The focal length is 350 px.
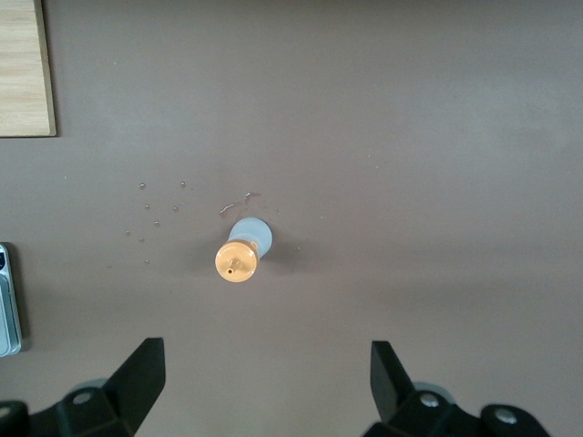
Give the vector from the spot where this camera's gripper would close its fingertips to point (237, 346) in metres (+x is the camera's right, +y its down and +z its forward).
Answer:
(-0.092, 0.170, 0.475)

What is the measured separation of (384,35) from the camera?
0.556 meters

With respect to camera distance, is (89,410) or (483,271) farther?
(483,271)

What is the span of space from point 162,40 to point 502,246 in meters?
0.663

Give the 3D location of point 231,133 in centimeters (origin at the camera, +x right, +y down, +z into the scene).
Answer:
(-10.2, -14.3, 58.1)

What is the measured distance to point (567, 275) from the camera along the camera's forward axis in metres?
0.614

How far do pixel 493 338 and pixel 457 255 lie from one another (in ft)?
0.565

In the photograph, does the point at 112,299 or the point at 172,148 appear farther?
the point at 112,299

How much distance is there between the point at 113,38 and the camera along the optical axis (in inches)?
22.03

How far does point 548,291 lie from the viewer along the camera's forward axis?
2.028 ft

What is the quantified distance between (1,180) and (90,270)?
0.694 ft

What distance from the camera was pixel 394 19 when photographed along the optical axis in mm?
552

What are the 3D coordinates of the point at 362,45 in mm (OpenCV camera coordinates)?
(109, -279, 558)

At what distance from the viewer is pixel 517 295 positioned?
0.620 metres

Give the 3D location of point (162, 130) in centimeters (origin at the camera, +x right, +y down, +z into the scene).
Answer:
(-21.7, -14.8, 58.1)

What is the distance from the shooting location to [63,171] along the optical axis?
593 mm

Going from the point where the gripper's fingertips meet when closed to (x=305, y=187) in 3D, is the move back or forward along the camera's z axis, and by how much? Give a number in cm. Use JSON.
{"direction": "forward", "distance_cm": 42.9}

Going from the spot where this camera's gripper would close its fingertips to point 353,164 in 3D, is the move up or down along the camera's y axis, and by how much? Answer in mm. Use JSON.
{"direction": "up", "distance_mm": 152}

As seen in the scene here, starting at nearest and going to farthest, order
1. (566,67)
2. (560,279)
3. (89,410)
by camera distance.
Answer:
(89,410), (566,67), (560,279)

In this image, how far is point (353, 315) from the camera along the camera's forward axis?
24.71 inches

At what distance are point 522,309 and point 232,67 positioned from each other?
65.2cm

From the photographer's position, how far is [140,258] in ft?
2.017

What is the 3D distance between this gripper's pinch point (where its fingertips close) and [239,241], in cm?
30.1

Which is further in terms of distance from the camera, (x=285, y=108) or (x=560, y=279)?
(x=560, y=279)

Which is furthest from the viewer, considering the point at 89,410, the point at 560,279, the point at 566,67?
the point at 560,279

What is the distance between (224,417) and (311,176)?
48.0cm

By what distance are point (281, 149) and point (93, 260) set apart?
38.4 centimetres
